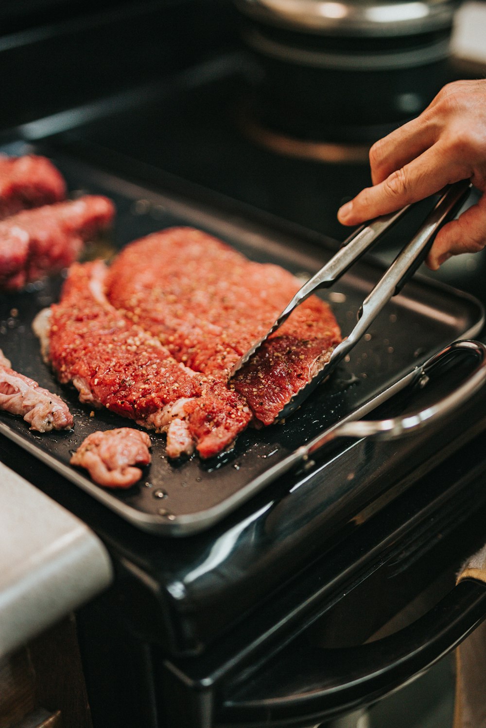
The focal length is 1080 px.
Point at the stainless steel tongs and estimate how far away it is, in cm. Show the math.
Pixel: (378, 291)
Opposite edges: (234, 374), (463, 180)
Apparent size = √((463 - 234)² + (374 - 180)²) = 300 px
Actual size ≈ 20.3 cm
Depth = focal length × actual size / apparent size = 1080 × 20.3 / 300 = 73.1 cm
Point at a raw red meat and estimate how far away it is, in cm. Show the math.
Pixel: (187, 339)
Opposite edges: (52, 324), (329, 355)
Apparent size = √((329 - 52)² + (355 - 324)²) = 279 px
Actual size ≈ 20.4 cm
Depth = focal length × actual size / apparent size = 1080 × 20.4 / 279 = 79.0 cm
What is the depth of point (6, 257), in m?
0.86
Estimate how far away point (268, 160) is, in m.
1.04
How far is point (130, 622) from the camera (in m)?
0.64
